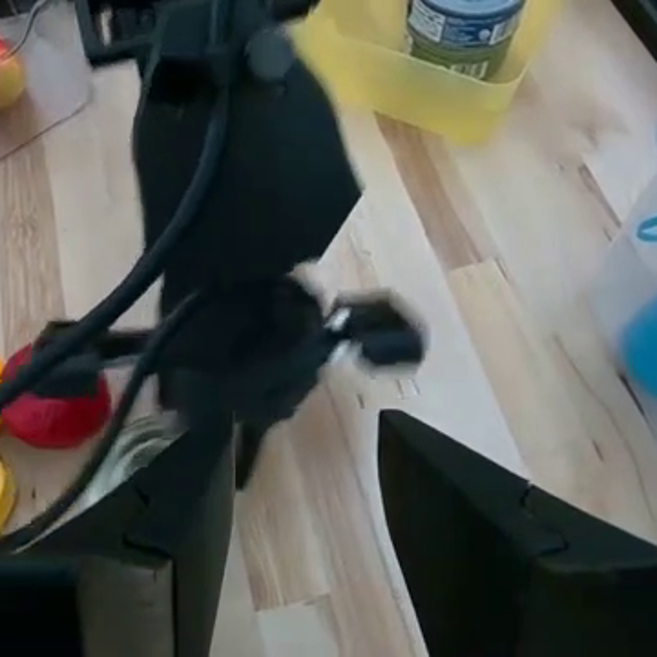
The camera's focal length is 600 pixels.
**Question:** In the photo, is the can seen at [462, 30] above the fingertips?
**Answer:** Yes

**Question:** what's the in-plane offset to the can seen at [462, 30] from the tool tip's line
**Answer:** Right by 14.1 cm, up by 11.0 cm

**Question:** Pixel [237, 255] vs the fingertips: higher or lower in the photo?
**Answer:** Higher

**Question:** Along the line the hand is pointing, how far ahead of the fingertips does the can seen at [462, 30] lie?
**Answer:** About 38.1 cm

